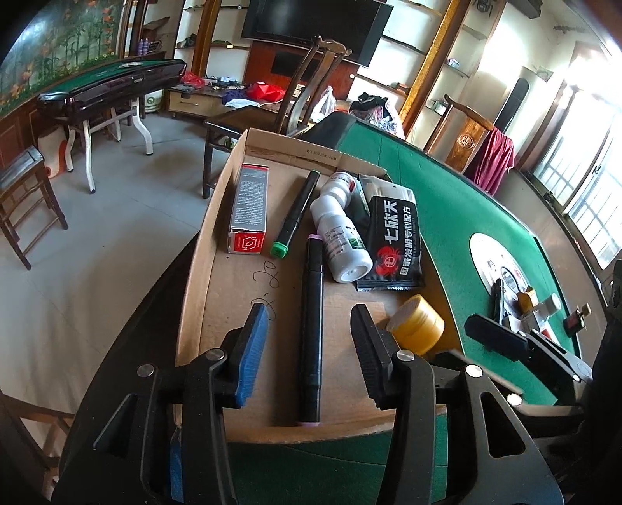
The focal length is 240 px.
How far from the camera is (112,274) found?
32.77 inches

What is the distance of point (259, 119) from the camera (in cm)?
108.2

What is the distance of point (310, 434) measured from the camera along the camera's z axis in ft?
0.302

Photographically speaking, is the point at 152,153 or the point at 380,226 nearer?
the point at 380,226

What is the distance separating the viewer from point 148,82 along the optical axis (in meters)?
0.883

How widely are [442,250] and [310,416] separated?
287 millimetres

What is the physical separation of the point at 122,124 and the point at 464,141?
2979 mm

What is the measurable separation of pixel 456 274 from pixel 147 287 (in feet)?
3.546

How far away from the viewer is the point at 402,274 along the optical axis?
0.209 m

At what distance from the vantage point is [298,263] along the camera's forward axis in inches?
7.83

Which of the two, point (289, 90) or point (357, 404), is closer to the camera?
point (357, 404)

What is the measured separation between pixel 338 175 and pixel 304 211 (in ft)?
0.211

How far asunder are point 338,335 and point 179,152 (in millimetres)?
1913

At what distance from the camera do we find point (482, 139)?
962 millimetres

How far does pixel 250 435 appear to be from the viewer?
0.287ft

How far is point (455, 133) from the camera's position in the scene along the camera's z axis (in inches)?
45.80

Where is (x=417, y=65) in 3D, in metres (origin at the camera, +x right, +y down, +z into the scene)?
(0.966, -1.667, 1.449)

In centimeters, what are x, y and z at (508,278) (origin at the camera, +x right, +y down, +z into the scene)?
(37.5, 4.5, 33.0)

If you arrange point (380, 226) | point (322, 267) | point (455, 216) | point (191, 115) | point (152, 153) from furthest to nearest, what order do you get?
point (191, 115)
point (152, 153)
point (455, 216)
point (380, 226)
point (322, 267)

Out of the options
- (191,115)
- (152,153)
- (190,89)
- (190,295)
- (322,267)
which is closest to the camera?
(190,295)

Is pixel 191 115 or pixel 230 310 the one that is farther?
pixel 191 115

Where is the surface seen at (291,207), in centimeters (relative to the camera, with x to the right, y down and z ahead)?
(-1.5, -4.4, 22.1)

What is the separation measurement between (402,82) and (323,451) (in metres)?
2.398
